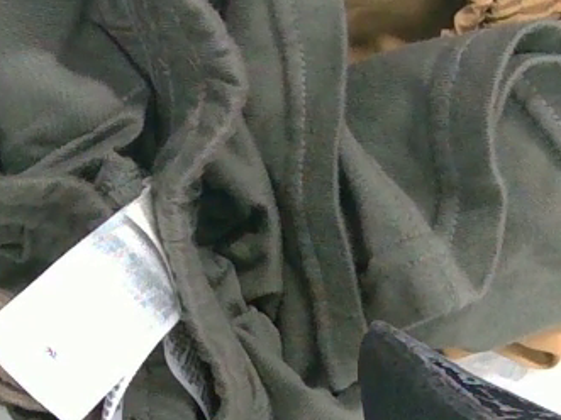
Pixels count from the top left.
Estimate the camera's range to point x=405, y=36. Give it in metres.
Point x=405, y=36 has a depth from the camera of 0.243 m.
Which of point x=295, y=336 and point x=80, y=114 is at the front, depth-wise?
Measured from the camera, the closer of point x=295, y=336 and point x=80, y=114 is point x=80, y=114.
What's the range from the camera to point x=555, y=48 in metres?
The distance from the camera to point x=555, y=48 is 0.183 m.
